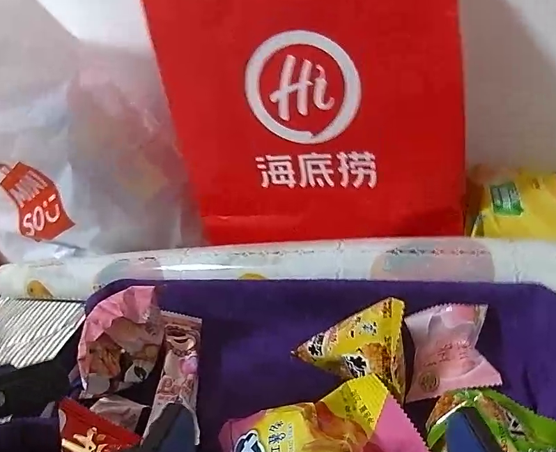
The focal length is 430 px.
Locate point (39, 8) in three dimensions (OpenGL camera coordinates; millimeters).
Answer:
(-230, 219, -329)

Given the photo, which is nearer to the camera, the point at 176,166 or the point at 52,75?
the point at 52,75

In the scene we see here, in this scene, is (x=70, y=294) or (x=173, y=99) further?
(x=70, y=294)

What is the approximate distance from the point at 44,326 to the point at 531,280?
1.401 ft

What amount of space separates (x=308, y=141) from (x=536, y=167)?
228mm

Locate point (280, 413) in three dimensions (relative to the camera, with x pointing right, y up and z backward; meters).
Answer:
(0.000, -0.075, -0.162)

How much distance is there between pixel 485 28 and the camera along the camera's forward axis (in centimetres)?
32.1

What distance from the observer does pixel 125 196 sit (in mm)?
380

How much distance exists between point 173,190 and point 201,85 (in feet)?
0.406

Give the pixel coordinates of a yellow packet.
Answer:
(361,349)

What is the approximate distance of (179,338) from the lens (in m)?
0.280

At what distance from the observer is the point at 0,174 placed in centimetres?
37.4

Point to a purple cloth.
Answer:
[277,328]

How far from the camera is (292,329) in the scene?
0.289 meters

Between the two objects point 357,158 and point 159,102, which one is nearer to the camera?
point 357,158

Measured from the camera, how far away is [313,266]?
0.977 feet

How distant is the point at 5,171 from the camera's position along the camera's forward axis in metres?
0.368

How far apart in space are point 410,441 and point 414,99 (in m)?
0.212

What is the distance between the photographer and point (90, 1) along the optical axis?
1.338 feet

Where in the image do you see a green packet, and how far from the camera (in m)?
(521, 433), 0.152 m
